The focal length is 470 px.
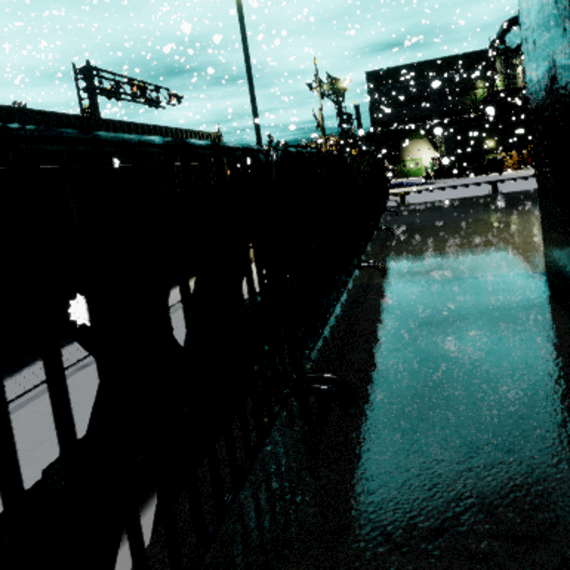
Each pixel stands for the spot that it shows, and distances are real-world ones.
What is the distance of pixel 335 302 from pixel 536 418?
1.19 metres

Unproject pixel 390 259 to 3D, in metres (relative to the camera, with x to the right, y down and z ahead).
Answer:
(0.95, -0.24, 4.26)

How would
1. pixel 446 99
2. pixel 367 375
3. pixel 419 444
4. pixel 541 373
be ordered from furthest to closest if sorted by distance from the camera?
1. pixel 446 99
2. pixel 367 375
3. pixel 541 373
4. pixel 419 444

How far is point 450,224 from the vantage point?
5.80 meters

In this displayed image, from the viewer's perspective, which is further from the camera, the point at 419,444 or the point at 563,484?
the point at 419,444

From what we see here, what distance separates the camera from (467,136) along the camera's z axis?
149 feet

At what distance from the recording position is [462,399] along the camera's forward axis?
68.8 inches

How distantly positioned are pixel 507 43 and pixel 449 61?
1028cm

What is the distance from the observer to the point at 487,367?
1947 mm

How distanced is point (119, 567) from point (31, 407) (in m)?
3.61

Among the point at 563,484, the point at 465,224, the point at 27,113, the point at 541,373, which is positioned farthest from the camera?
the point at 27,113

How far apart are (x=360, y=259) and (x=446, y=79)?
2534 inches

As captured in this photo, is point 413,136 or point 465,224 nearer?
point 465,224

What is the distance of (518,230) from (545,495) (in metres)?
4.05

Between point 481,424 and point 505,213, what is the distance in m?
5.13

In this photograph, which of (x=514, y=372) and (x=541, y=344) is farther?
(x=541, y=344)

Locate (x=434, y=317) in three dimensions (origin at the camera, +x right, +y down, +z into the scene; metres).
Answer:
(0.81, 0.16, 2.61)

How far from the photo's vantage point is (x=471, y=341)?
2.23 metres

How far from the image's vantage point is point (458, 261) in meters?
3.81

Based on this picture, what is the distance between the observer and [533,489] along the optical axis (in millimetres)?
1273

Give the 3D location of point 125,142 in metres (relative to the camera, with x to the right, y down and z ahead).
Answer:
(-0.28, -0.25, 0.81)

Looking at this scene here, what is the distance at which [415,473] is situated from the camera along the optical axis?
1.41 metres

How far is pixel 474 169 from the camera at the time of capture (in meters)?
43.9
